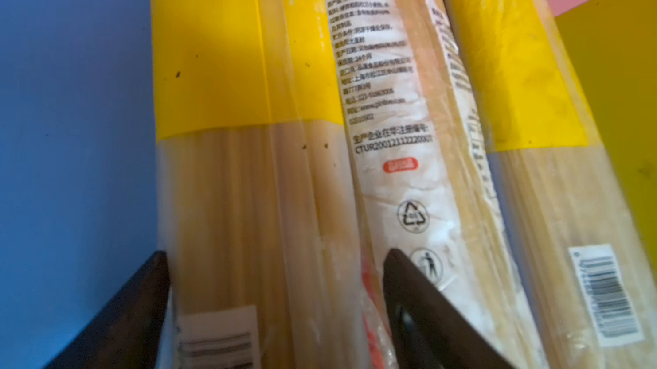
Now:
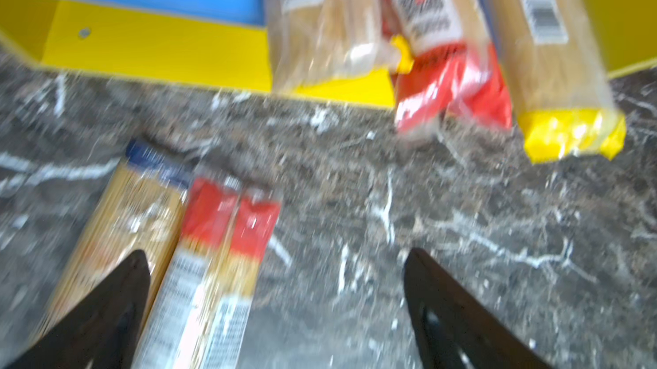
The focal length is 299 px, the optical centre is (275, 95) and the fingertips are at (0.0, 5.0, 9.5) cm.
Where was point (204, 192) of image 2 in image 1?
out of view
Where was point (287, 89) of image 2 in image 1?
out of view
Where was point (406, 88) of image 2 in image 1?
out of view
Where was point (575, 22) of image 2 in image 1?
[641, 288]
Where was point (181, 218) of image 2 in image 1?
out of view
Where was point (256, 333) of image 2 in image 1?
out of view
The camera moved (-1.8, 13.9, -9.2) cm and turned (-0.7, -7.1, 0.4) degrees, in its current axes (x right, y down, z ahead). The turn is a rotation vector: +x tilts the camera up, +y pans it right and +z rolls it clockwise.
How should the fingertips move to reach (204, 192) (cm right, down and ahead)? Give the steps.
In image 1: out of view, so can't triangulate
Depth by eye ≈ 26.1 cm
Right of the camera ≈ -6.2 cm
Down from the camera ≈ 7.9 cm
Offset = (right, down, depth) − fingertips = (-6.2, 7.9, 26.1) − (0.0, 5.0, 9.5) = (-6.2, 2.9, 16.6) cm
Is that point where the fingertips would close? no
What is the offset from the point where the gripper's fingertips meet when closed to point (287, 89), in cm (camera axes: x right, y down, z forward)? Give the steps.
In image 1: out of view, so can't triangulate
Depth by eye ≈ 17.0 cm
Right of the camera = (x − centre x) × depth / focal length = (287 − 275) × 17.0 / 299 = 0.7 cm
Down from the camera = (y − centre y) × depth / focal length = (89 − 95) × 17.0 / 299 = -0.3 cm
Offset = (right, down, depth) − fingertips = (0.7, -0.3, 17.0) − (0.0, 5.0, 9.5) = (0.7, -5.3, 7.5) cm
Is that point where the fingertips would close? no
